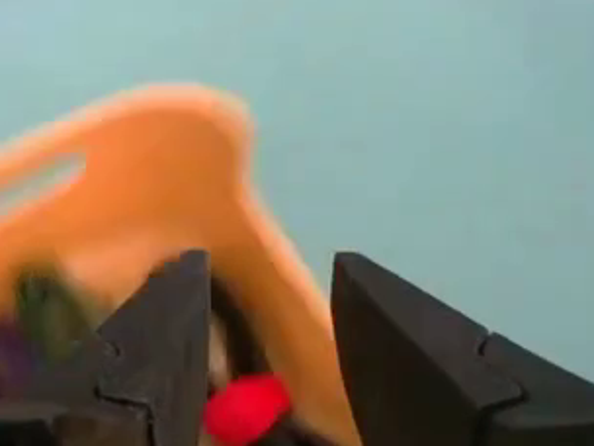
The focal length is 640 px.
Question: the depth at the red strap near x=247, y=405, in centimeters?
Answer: 22.0

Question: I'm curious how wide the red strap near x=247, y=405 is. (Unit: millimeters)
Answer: 20

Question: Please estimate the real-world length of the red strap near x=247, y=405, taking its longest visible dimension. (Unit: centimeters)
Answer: 3.0

